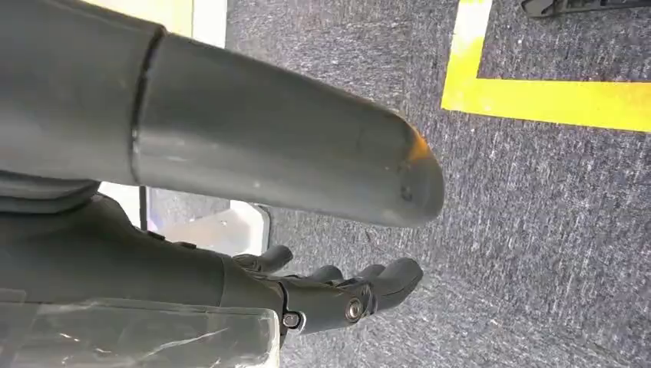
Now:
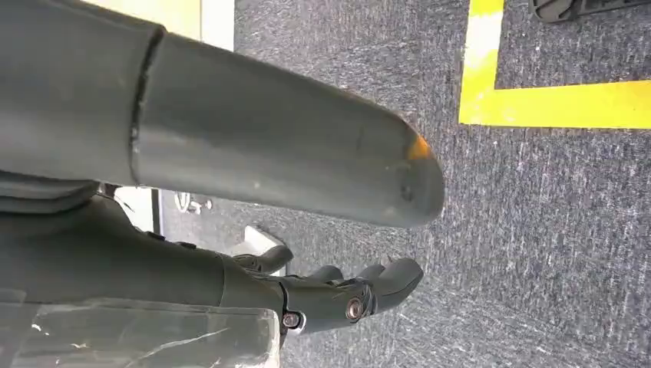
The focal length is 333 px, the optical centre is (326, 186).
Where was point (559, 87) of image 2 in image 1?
[535, 82]
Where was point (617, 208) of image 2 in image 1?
[573, 200]
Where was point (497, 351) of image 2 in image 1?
[456, 322]
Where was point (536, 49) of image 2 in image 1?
[518, 42]
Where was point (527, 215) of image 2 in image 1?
[494, 200]
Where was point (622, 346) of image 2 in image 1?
[561, 321]
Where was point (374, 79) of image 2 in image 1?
[364, 57]
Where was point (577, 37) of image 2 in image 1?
[557, 34]
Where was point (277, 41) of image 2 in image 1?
[271, 8]
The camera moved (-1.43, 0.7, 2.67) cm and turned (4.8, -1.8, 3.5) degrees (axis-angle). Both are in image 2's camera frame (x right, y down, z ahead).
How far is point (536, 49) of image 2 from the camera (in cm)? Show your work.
Match in image 1: (518, 42)
Lens distortion: small
Corrected for the turn = (518, 42) rotated by (-4.8, 1.8, -3.5) degrees = (517, 60)
Parallax in x = 517 - 536 = -19 px
Pixels from centre = 517 - 326 = 191 px
Depth = (focal length * move right - pixels from centre * move ahead) / parallax = (333 * (-1.43) - 191 * 2.67) / (-19) = (-476.19 - 509.97) / (-19) = -986.16 / (-19) = 51.9 cm
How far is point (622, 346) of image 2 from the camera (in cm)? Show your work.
Match in image 1: (561, 321)
Lens distortion: small
Corrected for the turn = (561, 321) rotated by (-4.8, 1.8, -3.5) degrees = (596, 342)
Parallax in x = 596 - 622 = -26 px
Pixels from centre = 596 - 326 = 270 px
Depth = (focal length * move right - pixels from centre * move ahead) / parallax = (333 * (-1.43) - 270 * 2.67) / (-26) = (-476.19 - 720.9) / (-26) = -1197.09 / (-26) = 46.0 cm
